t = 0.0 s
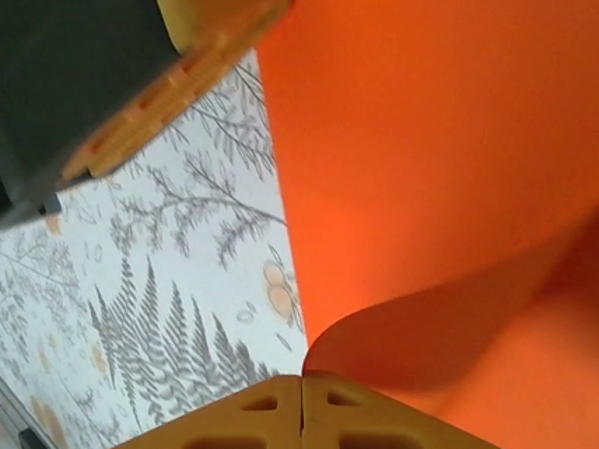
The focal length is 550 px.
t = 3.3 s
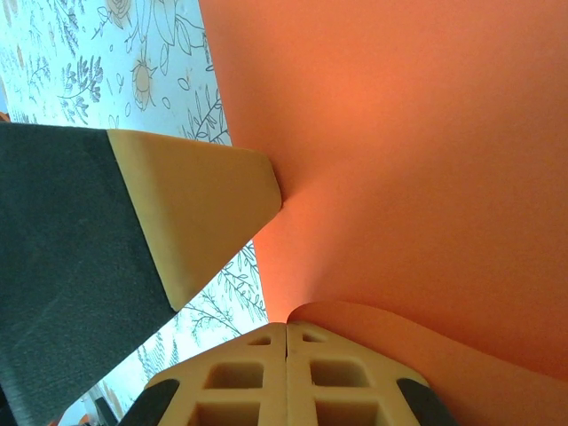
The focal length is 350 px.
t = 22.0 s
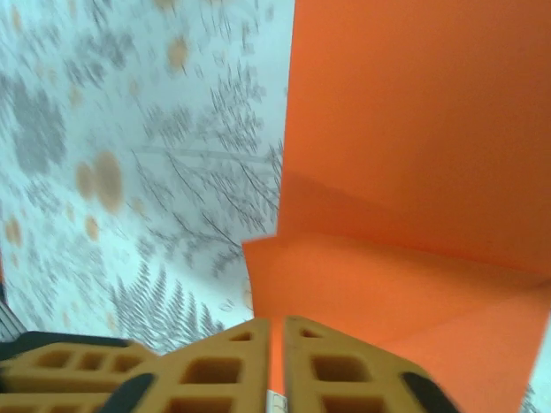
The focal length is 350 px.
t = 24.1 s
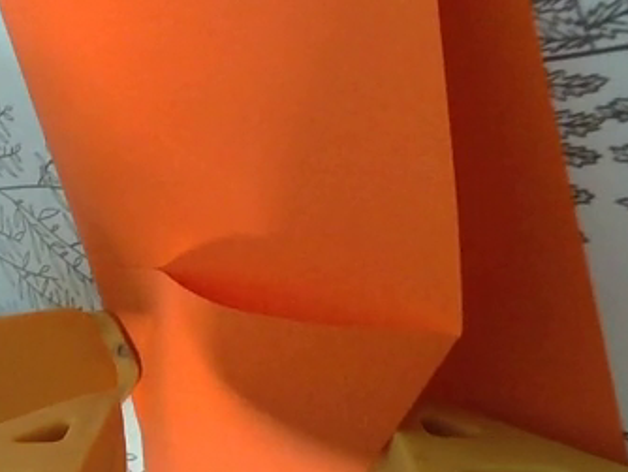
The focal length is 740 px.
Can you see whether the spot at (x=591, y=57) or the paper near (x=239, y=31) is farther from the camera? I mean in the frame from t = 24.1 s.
the paper near (x=239, y=31)

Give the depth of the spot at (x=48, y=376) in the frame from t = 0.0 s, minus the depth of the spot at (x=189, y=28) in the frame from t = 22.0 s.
0.22 meters

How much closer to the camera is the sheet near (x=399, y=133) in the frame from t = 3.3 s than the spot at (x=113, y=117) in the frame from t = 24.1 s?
0.05 meters

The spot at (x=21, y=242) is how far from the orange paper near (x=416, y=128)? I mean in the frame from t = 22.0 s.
0.50 meters

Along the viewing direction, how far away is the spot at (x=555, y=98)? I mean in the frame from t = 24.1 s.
0.07 meters

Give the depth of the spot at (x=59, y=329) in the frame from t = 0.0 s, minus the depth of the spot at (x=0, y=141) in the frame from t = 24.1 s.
0.19 meters

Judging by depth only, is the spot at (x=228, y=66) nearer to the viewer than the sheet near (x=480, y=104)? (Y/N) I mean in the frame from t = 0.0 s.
N

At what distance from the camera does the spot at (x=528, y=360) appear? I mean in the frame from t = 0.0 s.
0.11 meters

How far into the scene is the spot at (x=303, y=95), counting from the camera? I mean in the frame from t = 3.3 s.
0.08 meters

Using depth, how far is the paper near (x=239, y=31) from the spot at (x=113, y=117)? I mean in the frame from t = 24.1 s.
0.04 meters

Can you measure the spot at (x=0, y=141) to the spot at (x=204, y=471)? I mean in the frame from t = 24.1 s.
0.08 meters

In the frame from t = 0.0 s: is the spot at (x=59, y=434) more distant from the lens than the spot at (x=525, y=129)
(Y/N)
Y

